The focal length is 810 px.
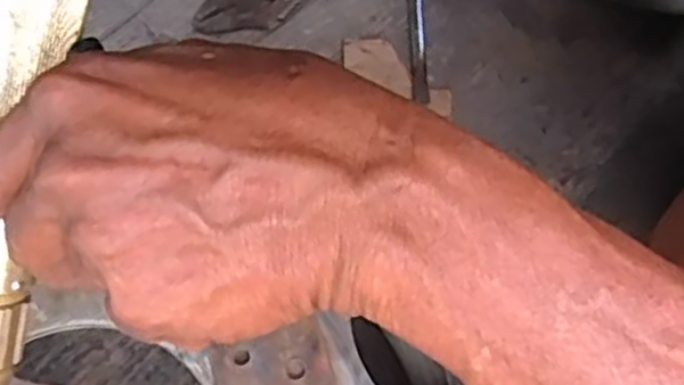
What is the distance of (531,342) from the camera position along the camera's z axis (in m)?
0.20

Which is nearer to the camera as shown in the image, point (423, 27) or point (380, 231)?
point (380, 231)

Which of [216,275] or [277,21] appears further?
[277,21]

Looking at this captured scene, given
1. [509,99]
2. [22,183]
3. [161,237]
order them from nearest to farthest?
[161,237] → [22,183] → [509,99]

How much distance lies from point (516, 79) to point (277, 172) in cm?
55.4

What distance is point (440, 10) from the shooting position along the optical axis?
0.75 metres

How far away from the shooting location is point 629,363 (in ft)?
0.66

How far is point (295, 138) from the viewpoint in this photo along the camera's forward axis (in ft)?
0.66

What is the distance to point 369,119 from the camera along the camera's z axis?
209 mm

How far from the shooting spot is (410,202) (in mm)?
202

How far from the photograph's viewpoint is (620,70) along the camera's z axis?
0.72 meters

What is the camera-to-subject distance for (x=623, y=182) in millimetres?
674

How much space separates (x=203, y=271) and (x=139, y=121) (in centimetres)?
4.1

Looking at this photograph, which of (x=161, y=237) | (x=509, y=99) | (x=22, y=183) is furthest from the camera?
(x=509, y=99)

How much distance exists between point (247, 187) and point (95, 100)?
0.148 ft

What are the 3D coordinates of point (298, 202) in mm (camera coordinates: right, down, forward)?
(-11, 2, 199)

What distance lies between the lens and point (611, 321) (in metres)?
0.20

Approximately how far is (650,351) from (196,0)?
637mm

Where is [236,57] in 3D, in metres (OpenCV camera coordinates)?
(-0.029, -0.037, 0.218)

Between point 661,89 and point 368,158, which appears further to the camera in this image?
point 661,89

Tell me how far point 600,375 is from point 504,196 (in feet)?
0.16

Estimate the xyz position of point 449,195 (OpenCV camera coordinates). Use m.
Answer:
(0.027, 0.001, 0.204)
